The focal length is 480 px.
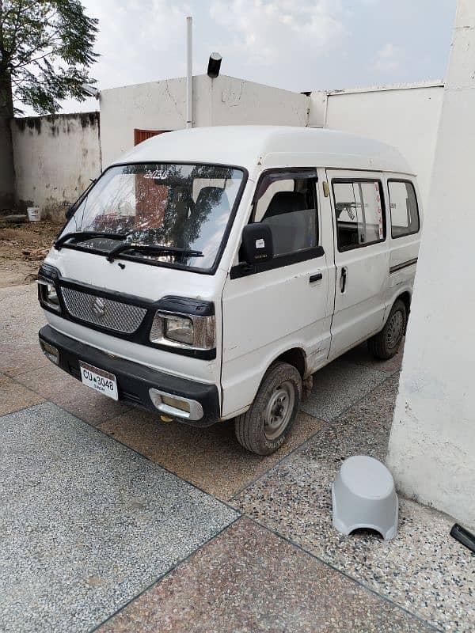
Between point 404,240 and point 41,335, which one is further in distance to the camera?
point 404,240

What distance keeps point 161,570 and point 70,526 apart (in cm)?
63

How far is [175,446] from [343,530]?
1332 mm

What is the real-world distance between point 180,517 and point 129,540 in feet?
1.04

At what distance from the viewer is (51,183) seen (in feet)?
42.8

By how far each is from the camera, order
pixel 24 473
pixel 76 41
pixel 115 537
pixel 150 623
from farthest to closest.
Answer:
1. pixel 76 41
2. pixel 24 473
3. pixel 115 537
4. pixel 150 623

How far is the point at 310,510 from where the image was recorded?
2846mm

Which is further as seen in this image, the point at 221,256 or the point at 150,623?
the point at 221,256

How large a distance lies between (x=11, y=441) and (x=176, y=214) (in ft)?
6.69

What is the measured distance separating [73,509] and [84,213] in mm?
2067

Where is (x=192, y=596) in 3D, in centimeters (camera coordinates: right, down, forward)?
(-21, 133, 225)

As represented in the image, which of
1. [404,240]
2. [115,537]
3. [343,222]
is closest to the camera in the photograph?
[115,537]

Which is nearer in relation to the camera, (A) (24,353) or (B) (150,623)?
(B) (150,623)

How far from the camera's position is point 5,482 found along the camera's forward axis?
3012 mm

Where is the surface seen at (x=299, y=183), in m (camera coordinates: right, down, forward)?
(0.43, -0.93, 3.33)

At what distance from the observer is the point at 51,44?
1312cm

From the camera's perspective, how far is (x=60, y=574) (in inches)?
92.5

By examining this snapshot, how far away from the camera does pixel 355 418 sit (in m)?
3.93

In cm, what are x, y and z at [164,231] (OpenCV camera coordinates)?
(-47, -54, 304)

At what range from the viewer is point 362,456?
286 centimetres

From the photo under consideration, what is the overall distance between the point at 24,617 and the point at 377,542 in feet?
5.88

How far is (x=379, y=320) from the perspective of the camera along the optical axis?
4621 millimetres

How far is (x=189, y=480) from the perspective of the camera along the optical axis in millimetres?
3090
